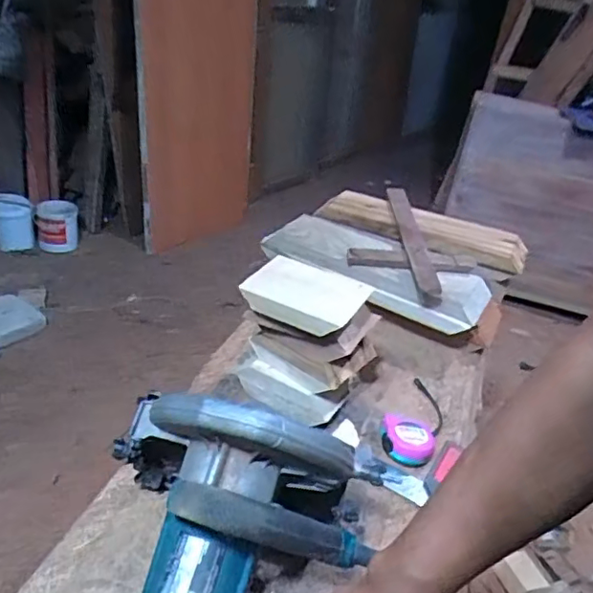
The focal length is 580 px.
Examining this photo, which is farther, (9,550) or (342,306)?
(9,550)

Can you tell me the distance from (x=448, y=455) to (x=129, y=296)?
2.00m

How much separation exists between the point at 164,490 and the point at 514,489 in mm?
433

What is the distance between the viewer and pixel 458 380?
937 mm

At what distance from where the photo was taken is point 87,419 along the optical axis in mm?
1932

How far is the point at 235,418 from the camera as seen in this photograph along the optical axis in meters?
0.51

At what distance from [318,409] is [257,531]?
13.09 inches

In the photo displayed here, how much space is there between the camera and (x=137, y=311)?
243.9 centimetres

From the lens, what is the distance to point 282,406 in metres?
0.80

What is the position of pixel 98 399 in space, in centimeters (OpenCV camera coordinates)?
(-69.6, 36.1, 202.9)

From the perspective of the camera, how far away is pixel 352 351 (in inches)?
30.03

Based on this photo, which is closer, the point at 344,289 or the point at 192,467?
the point at 192,467

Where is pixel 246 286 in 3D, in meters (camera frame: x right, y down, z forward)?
(-0.064, -0.013, 0.744)

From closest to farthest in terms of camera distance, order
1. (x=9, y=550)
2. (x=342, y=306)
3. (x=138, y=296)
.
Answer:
(x=342, y=306)
(x=9, y=550)
(x=138, y=296)

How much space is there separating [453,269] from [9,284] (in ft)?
6.72

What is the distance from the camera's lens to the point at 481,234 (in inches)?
43.83

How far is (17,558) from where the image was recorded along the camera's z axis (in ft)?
4.90

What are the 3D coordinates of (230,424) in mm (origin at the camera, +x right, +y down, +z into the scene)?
(-58, 111, 505)

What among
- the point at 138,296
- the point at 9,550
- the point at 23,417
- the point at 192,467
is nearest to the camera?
the point at 192,467

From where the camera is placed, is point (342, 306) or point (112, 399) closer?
point (342, 306)

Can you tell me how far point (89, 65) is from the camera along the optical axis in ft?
8.60

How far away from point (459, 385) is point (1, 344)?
71.79 inches

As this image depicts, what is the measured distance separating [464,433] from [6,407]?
5.296ft
